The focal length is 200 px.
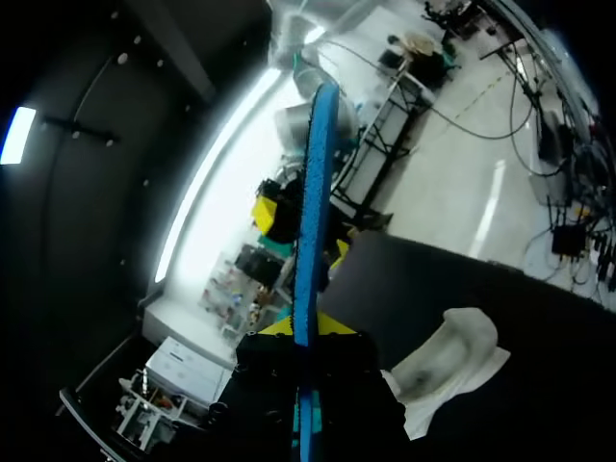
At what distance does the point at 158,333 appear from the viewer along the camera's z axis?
2.548 meters

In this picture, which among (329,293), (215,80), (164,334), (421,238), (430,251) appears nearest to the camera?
(430,251)

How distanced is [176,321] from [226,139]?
3158mm

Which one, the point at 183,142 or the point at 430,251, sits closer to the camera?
the point at 430,251

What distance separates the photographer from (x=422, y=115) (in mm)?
2702

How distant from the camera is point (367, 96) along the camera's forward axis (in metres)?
2.549

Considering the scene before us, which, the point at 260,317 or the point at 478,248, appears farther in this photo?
the point at 260,317

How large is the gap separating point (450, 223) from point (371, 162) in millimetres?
2103

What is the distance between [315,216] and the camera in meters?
0.071

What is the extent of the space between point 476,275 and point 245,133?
3489 mm

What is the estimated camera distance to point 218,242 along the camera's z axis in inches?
121.78

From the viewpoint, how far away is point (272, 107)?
2907 mm

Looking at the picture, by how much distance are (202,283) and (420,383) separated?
3.661 metres

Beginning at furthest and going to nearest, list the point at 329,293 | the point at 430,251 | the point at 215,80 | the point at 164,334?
1. the point at 164,334
2. the point at 215,80
3. the point at 329,293
4. the point at 430,251

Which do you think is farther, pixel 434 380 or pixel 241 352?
pixel 434 380

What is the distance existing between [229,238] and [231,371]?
2.242m

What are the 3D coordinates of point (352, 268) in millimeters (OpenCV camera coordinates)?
(166, 120, 750)

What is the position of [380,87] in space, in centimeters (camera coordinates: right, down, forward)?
(117.9, -244.8, 252.7)

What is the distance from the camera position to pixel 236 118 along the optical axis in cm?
253.9

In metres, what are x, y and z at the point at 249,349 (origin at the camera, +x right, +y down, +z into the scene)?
(-0.025, 0.047, 0.073)

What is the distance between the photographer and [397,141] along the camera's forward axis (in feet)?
9.892

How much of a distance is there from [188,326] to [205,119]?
3.509 m

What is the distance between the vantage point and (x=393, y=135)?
3.011 meters
